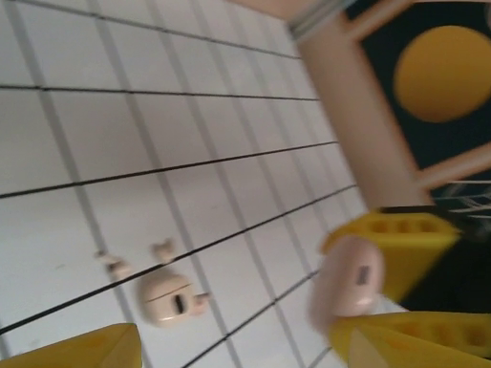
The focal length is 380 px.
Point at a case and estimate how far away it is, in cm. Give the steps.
Position in the image: (346, 274)
Edges: (336, 319), (364, 238)
Size in the image = sqrt((364 - 336)^2 + (319 - 238)^2) = 86 px
True size: about 3.9 cm
Depth = focal length * true size / size in the image = 380 * 3.9 / 86 = 17.2 cm
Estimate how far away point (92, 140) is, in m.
0.38
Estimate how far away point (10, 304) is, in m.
0.28
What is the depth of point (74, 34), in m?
0.41
